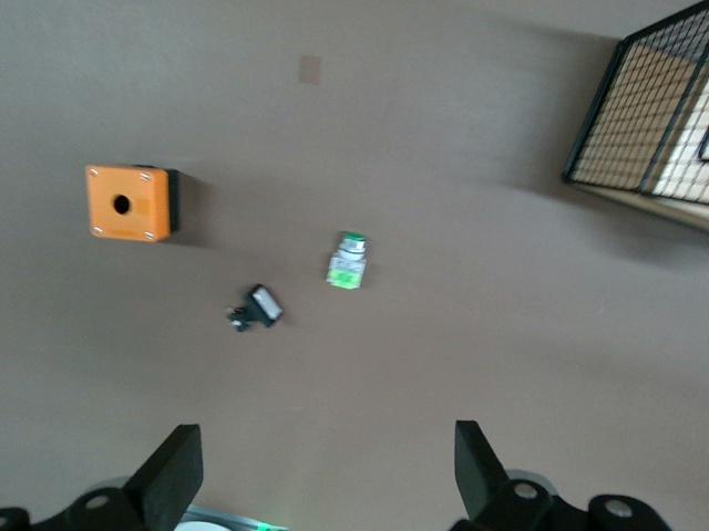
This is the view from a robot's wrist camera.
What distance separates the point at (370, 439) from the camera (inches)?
23.9 inches.
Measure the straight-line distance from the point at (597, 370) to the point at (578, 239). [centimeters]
My estimate is 18.2 centimeters.
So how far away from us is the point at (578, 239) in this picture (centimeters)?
It's about 51.3 centimeters away.
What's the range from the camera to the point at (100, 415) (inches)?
Close to 24.2 inches.
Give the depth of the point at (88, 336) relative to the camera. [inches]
Depth: 22.8 inches.
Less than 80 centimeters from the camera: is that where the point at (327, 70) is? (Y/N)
Y
